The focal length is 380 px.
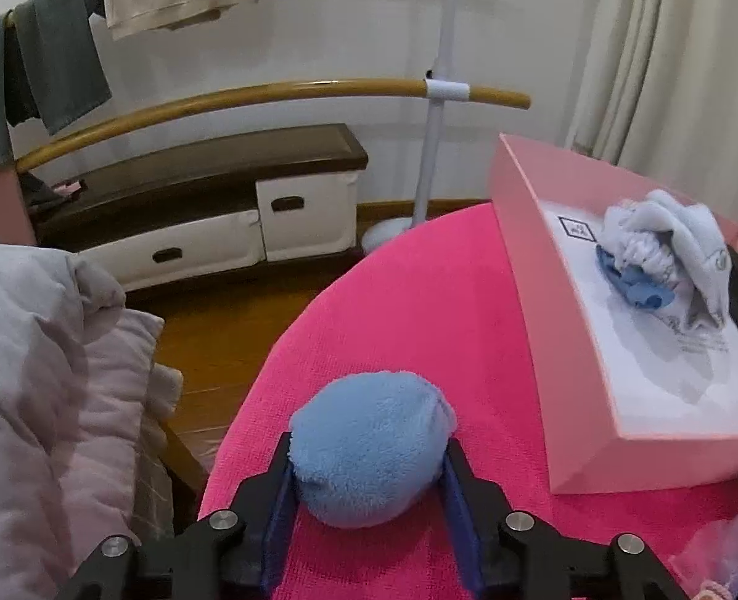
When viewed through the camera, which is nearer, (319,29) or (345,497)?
(345,497)

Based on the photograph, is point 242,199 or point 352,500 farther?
point 242,199

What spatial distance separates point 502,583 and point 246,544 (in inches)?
2.16

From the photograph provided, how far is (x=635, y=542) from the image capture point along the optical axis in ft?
0.190

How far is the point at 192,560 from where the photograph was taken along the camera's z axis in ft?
0.193

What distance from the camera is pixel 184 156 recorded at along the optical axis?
112.4cm

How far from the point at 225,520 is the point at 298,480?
32 mm

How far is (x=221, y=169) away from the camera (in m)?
1.064

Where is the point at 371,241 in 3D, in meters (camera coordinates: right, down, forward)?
(0.009, -0.218, 1.436)

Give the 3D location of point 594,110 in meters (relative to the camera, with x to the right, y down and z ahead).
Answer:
(0.898, -0.804, 1.255)

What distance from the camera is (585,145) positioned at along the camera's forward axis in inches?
53.66

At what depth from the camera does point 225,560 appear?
0.209ft

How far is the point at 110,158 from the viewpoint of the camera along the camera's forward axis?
3.701ft

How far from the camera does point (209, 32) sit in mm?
997

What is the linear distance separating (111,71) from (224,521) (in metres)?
1.515

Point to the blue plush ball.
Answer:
(370, 447)

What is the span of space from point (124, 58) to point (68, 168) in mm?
449

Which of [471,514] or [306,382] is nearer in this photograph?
[471,514]
